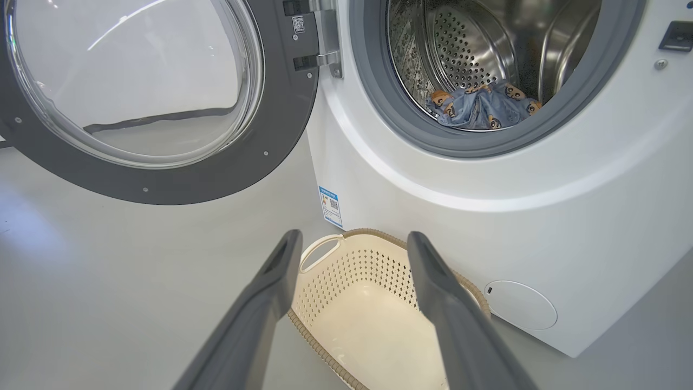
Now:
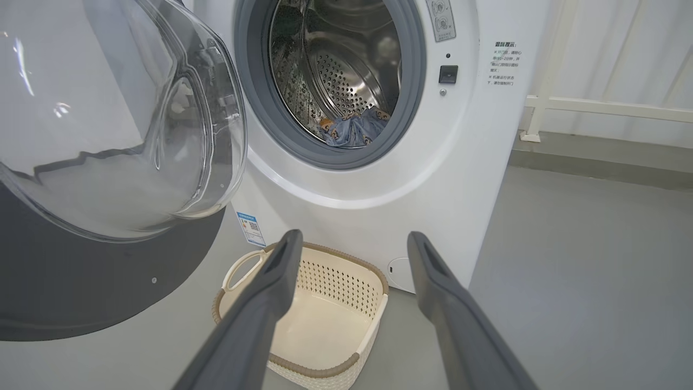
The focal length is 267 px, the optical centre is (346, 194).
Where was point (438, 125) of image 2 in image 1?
[637, 114]
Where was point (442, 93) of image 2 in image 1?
[658, 65]
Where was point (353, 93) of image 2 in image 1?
[474, 62]
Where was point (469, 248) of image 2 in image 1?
[625, 297]
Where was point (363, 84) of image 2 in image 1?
[489, 52]
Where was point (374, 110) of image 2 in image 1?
[504, 85]
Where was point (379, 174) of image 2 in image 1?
[510, 171]
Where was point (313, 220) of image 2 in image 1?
[404, 212]
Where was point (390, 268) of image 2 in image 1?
[488, 289]
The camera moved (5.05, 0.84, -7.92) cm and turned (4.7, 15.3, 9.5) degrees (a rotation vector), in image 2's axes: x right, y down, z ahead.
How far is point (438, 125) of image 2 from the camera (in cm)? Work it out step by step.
Same point in image 1: (637, 114)
Lens distortion: too large to triangulate
Depth ≈ 37.5 cm
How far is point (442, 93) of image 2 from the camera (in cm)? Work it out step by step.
Same point in image 1: (658, 65)
Lens distortion: too large to triangulate
Depth ≈ 35.0 cm
